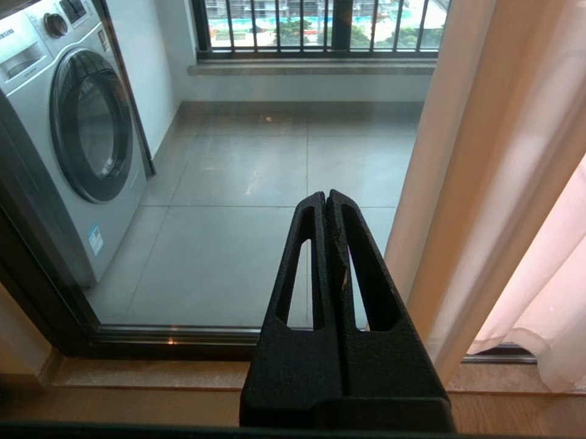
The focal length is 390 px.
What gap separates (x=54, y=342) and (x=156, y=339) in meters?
0.273

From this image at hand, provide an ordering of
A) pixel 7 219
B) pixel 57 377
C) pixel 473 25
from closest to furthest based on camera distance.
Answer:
pixel 473 25 < pixel 7 219 < pixel 57 377

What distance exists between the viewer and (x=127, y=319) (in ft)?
4.027

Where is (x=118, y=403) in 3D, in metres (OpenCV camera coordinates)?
(-0.457, 0.486, 1.026)

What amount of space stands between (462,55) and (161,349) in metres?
1.031

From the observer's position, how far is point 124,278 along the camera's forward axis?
1.296 metres

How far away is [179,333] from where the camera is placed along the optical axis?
3.656 feet

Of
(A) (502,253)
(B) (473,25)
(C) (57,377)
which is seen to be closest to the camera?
(B) (473,25)

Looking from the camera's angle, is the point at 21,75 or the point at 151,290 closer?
the point at 21,75

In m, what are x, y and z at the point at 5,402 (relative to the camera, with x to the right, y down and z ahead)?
(-0.765, 0.488, 1.037)

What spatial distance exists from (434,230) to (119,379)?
0.948 m

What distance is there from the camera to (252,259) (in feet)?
4.417

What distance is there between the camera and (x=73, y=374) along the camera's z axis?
108.6 cm

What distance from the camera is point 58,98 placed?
1014 millimetres

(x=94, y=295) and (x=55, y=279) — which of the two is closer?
(x=55, y=279)

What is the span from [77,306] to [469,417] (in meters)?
1.060

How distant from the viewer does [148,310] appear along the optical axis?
122.9 cm

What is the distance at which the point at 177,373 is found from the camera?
1076 mm

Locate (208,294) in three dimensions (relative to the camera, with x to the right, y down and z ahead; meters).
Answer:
(-0.269, 0.240, 1.256)

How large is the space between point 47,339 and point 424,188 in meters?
1.068

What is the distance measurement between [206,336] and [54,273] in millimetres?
417

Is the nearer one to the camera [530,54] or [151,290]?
[530,54]

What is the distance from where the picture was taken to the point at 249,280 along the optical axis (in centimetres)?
129.1
